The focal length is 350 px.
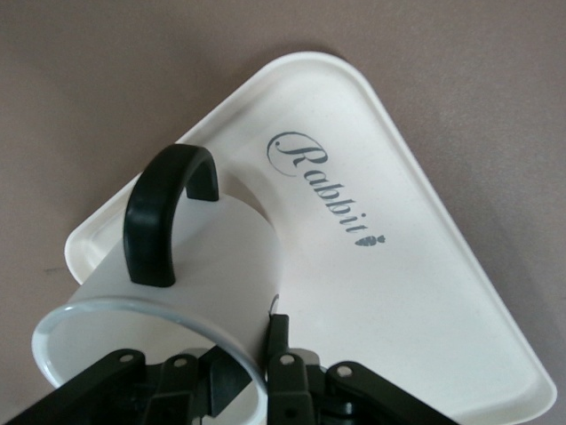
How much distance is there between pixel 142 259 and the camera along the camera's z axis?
0.383ft

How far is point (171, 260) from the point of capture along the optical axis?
4.82 inches

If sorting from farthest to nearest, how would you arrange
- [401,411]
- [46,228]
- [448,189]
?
[46,228], [448,189], [401,411]

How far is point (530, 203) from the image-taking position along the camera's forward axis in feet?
0.59

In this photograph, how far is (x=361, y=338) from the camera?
24.1 cm

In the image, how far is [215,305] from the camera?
0.405ft

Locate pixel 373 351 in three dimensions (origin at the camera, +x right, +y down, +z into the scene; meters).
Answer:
(0.065, 0.100, 0.246)

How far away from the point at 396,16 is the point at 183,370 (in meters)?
0.16

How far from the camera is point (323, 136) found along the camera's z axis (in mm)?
174

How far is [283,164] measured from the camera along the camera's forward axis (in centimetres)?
18.4

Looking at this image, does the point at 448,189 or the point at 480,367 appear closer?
the point at 448,189

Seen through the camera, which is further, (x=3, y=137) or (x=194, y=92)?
(x=3, y=137)

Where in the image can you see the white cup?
(176, 310)

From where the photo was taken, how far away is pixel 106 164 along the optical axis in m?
0.20

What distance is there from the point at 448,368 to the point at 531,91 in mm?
191

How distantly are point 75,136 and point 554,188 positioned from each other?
0.852 ft

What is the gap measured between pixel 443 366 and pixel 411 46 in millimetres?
215

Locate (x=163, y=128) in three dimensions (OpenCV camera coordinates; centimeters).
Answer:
(-6.4, -4.5, 18.5)
